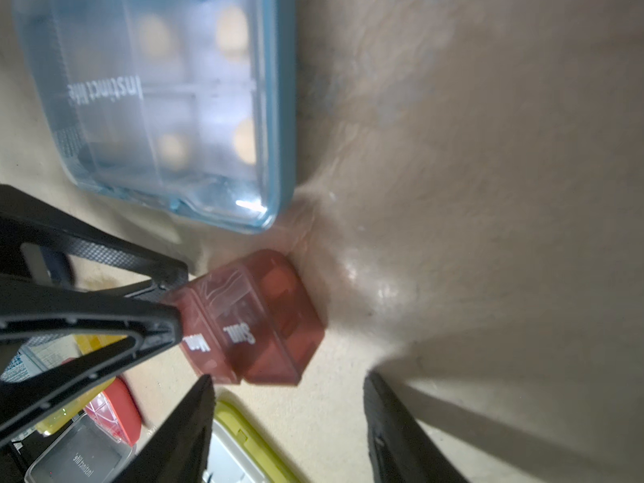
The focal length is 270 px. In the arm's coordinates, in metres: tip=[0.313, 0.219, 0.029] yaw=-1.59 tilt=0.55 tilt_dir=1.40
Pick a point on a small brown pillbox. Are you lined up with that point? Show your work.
Small brown pillbox: at (259, 317)
Spot straight below the gripper: (313, 359)
Offset right in the image ~ -0.009 m
Offset up in the image ~ 0.030 m
Image right, in the arm's axes = (cos(yaw), sin(yaw)) = (cos(-1.59), sin(-1.59)) = (-0.019, -1.000)
Image up, in the arm's axes = (-sin(yaw), cos(yaw)) = (1.000, -0.019)
Move = offset right * image right + offset up * image up = -0.009 * (-0.019, -1.000) + 0.030 * (1.000, -0.019) = (0.030, 0.008) m
Goal = tip + move = (0.313, 0.219) + (0.030, 0.008) = (0.343, 0.227) m
Distance to move = sqrt(0.030**2 + 0.008**2) = 0.031 m
Lined up (within 0.02 m)? 0.031 >= 0.02, so no
